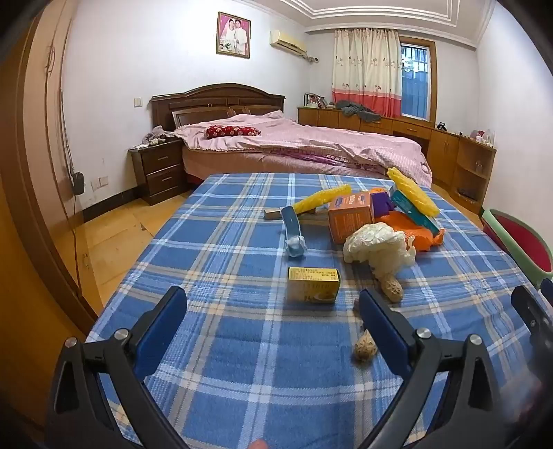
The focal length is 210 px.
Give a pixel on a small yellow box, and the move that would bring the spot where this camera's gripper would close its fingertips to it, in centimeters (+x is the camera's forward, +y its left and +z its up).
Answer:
(313, 285), offset (2.6, -3.1, -0.9)

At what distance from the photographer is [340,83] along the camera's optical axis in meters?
2.911

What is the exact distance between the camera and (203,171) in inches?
62.27

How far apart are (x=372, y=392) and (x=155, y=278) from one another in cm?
21.3

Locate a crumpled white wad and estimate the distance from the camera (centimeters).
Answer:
(378, 244), 17.1 centimeters

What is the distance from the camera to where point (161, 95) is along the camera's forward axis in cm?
156.3

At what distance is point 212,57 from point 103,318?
2671 mm

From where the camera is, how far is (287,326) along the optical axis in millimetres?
148

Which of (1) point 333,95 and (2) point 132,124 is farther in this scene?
(1) point 333,95

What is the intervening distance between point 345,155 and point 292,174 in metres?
0.611

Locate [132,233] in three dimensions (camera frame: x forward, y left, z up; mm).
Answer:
(1292, 1020, -37)

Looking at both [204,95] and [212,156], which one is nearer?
[212,156]

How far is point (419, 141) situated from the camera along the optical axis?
93.66 inches

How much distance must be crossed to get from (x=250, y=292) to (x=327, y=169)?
913mm

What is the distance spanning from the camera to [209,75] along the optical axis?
1866 millimetres

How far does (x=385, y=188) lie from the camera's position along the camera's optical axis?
0.415 m

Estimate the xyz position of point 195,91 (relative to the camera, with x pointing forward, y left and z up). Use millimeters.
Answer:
(1789, 826, 1445)

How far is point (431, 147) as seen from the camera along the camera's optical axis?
86.63 inches

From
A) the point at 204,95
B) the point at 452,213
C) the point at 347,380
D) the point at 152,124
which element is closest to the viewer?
the point at 347,380
